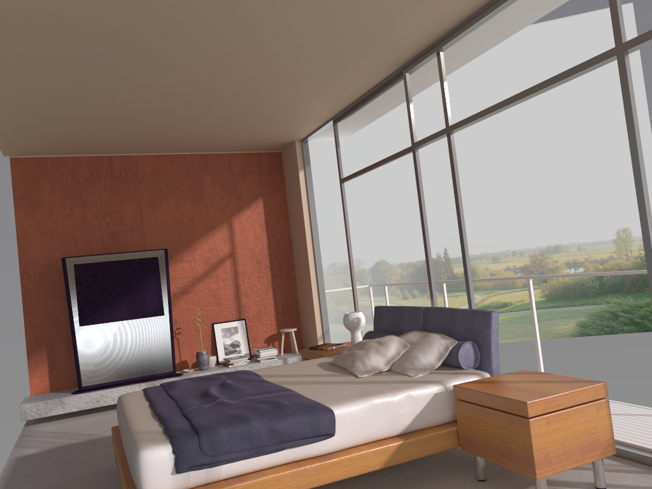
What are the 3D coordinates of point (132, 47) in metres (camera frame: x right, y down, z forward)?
(-1.45, -1.47, 4.21)

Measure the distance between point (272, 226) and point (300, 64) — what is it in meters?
3.44

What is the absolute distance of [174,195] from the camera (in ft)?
24.8

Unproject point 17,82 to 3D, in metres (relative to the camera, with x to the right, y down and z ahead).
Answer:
(-2.53, -1.33, 4.62)

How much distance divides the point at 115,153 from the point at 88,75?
2.73 meters

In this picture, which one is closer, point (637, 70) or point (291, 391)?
point (291, 391)

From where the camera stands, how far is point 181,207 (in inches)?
299

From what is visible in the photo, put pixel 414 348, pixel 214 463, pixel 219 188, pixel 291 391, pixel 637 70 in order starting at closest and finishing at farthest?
pixel 214 463
pixel 291 391
pixel 414 348
pixel 219 188
pixel 637 70

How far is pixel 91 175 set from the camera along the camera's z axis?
7183 mm

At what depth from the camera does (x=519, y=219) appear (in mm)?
22924

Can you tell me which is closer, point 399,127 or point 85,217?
point 85,217

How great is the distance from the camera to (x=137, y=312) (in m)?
6.84

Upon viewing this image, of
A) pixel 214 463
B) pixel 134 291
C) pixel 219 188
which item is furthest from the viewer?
pixel 219 188

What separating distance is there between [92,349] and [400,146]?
19.5 metres

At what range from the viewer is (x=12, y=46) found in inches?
156

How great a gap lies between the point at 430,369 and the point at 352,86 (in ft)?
10.2

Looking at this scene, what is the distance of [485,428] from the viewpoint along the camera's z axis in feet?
10.4

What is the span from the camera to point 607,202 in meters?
22.0

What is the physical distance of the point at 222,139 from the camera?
7.17 m

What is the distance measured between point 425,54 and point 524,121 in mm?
19660

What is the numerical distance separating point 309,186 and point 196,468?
205 inches

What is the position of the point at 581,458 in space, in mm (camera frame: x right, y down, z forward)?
(1332, 1117, 2943)

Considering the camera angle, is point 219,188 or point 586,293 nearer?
point 219,188
